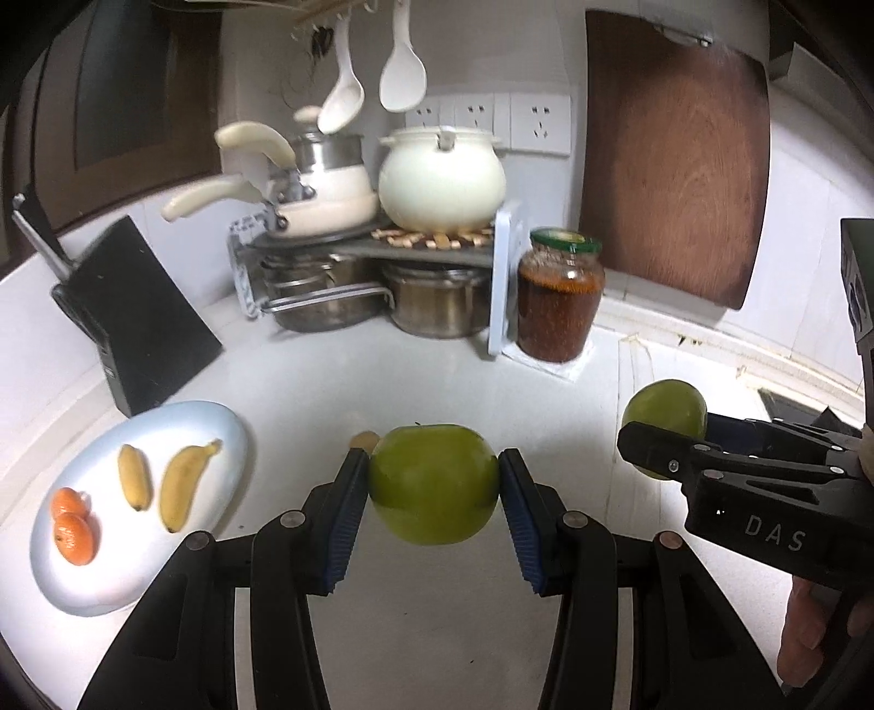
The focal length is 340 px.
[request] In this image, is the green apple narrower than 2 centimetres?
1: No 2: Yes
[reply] 1
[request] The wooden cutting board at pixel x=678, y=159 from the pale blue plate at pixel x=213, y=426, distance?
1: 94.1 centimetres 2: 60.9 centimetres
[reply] 2
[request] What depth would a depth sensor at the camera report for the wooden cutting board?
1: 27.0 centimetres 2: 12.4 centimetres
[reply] 1
